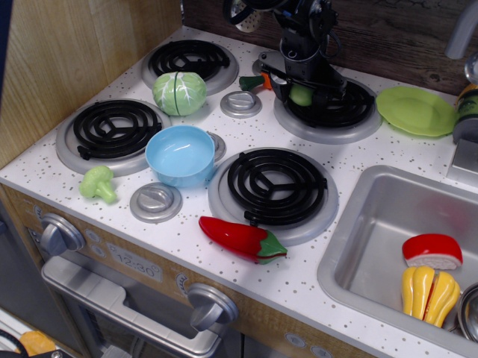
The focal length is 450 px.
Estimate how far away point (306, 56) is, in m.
0.445
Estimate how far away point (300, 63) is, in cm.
46.3
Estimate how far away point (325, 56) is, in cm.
49.4
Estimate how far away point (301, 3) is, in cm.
36.4
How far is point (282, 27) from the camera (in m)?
0.428
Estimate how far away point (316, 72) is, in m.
0.488
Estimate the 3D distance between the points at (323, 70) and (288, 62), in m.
0.042
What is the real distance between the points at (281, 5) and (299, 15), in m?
0.024
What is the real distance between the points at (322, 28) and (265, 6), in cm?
10.9
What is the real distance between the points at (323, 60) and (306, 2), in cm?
12.8
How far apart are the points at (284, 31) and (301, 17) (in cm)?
5.3
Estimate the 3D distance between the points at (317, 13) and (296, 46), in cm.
5.3
